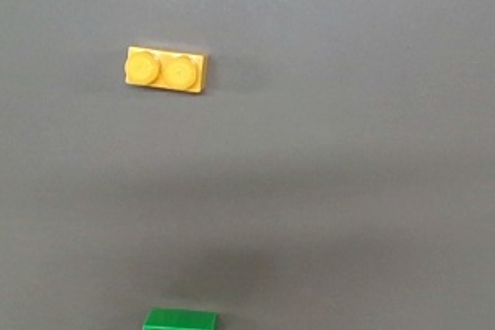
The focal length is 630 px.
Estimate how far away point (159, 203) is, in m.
0.58
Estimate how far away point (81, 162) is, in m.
0.57
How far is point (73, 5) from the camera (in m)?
0.54
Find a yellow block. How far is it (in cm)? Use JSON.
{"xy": [152, 67], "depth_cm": 51.8}
